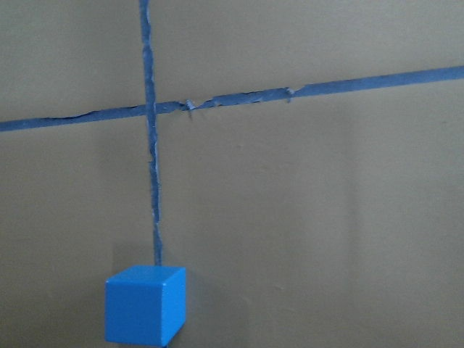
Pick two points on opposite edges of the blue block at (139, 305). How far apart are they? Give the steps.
Physical size ≈ 6.7 cm
Opposite edges: (105, 305), (185, 305)
Size in the image = 185 − 105 = 80 px
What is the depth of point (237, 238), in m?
0.29
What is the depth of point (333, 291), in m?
0.28
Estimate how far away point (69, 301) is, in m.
0.32
